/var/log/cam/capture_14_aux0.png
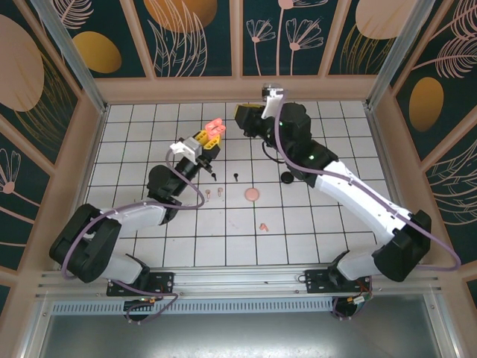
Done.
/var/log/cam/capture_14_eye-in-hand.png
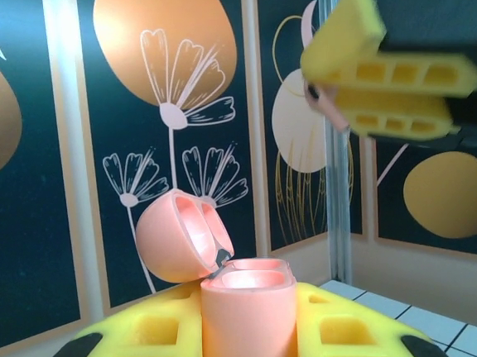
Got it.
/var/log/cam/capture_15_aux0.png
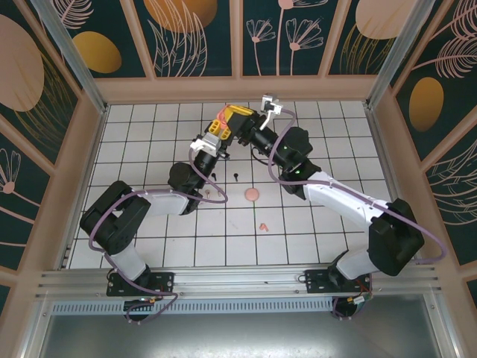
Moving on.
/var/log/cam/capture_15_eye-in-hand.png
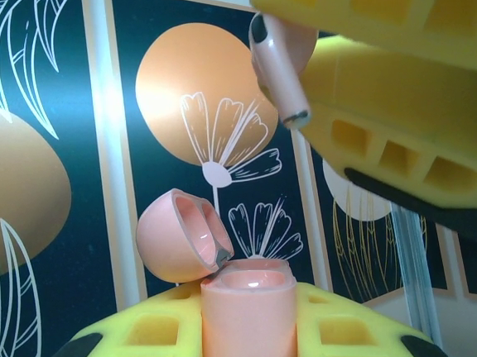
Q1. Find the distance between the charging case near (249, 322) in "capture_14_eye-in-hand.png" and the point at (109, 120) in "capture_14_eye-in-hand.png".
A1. 49.6 cm

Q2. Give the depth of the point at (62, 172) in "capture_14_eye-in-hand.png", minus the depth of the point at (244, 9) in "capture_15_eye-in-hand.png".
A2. -16.7 cm

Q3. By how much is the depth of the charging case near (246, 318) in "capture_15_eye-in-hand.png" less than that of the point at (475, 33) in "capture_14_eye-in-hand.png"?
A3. 3.4 cm

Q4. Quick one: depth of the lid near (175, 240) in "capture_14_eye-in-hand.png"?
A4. 6.8 cm

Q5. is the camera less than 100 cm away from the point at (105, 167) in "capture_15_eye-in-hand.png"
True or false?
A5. true

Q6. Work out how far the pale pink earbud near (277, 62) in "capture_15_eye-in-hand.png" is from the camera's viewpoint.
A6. 6.5 cm

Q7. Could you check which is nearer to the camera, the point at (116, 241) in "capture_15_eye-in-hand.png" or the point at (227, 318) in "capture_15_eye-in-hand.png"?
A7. the point at (227, 318) in "capture_15_eye-in-hand.png"

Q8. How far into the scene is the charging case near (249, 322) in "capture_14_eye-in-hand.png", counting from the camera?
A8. 6.2 cm

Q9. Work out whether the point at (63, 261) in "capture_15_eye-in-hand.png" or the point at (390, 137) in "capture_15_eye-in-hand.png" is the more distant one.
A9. the point at (63, 261) in "capture_15_eye-in-hand.png"

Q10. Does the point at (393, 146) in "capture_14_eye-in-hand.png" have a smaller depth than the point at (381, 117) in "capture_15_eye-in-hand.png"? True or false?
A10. false

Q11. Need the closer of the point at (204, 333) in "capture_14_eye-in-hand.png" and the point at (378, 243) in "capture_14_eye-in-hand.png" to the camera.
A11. the point at (204, 333) in "capture_14_eye-in-hand.png"

